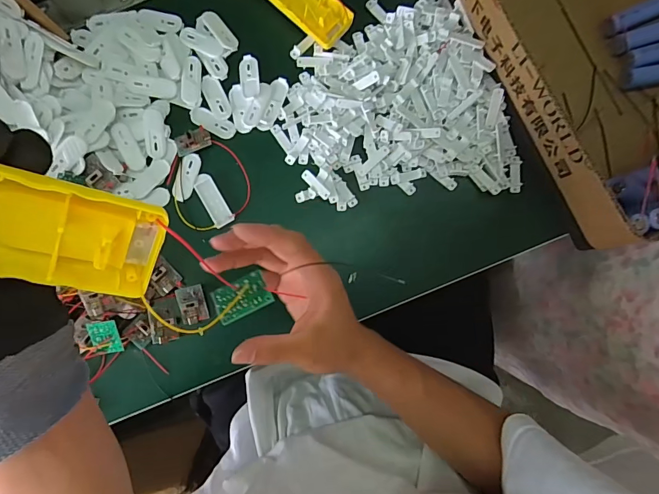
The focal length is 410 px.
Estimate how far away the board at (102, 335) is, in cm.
38.9
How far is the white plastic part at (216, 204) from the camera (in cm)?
41.4
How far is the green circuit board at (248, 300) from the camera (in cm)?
25.9
